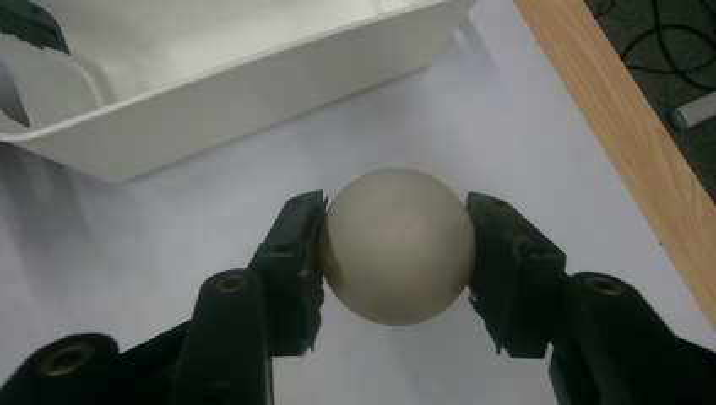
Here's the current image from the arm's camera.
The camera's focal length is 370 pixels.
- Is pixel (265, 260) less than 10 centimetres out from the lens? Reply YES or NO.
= YES.
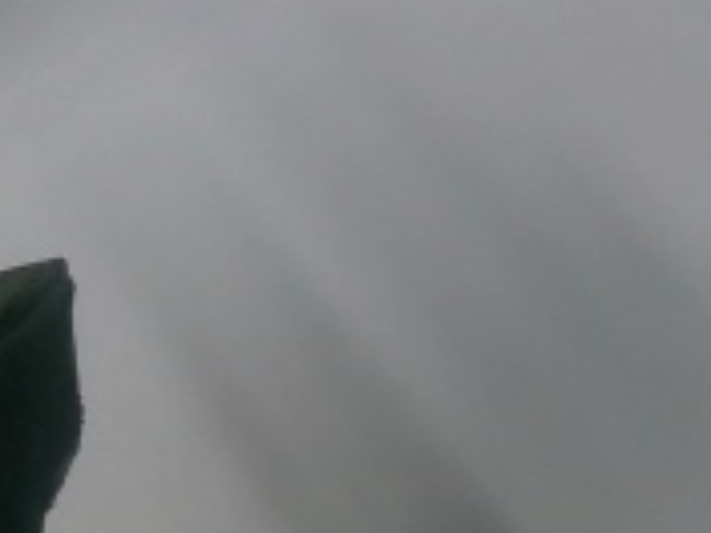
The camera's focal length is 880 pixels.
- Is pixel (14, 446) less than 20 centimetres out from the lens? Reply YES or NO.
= YES.
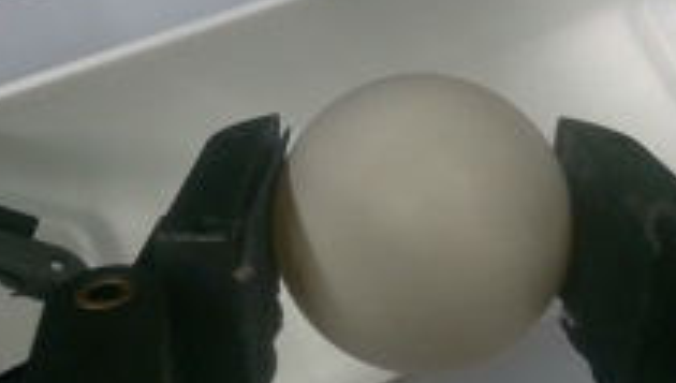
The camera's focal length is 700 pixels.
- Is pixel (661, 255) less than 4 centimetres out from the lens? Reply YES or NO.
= NO.
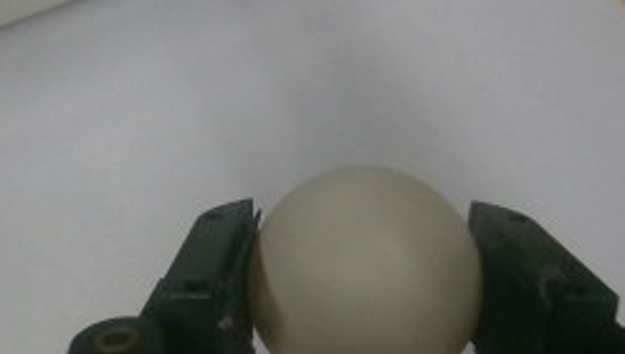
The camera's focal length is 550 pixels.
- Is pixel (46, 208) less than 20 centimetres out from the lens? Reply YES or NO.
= NO.
